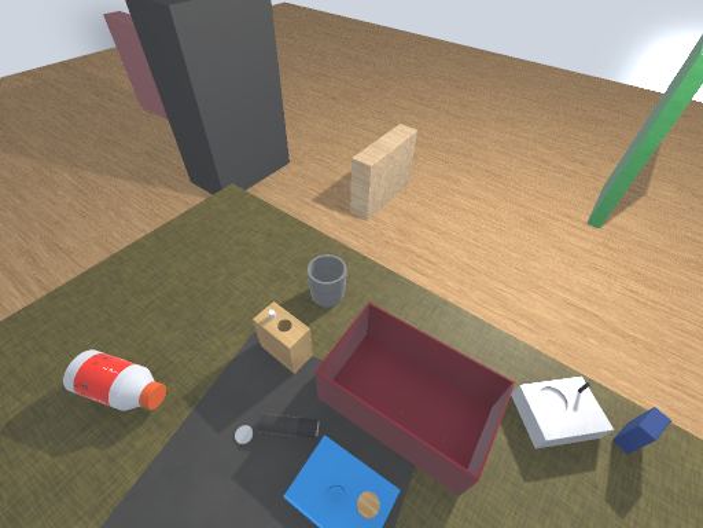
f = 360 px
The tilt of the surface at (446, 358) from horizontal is 90 deg.
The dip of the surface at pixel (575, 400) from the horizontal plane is 0 deg.
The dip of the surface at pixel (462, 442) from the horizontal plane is 0 deg.
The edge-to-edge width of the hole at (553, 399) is 3.4cm.
